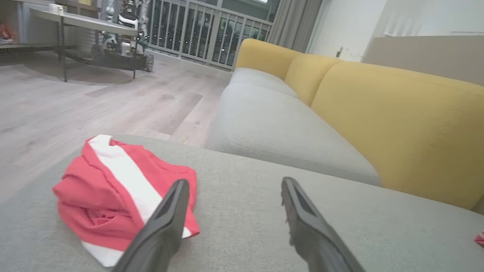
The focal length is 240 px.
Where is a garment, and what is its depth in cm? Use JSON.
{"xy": [110, 190], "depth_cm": 24.3}
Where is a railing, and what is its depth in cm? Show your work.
Pixel: (198, 30)
Endpoints: (195, 59), (210, 5)
Span in pixels = sqrt((210 - 195)**2 + (59 - 5)**2) = 56 px
Actual span ~ 77.2 cm
Distance from the camera = focal length * actual span / span in pixels = 240 * 77.2 / 56 = 330.9 cm
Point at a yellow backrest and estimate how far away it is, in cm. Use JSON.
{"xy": [433, 127], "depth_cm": 65.9}
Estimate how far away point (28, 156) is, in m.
0.923
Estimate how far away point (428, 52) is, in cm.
113.5
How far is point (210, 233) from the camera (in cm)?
28.9
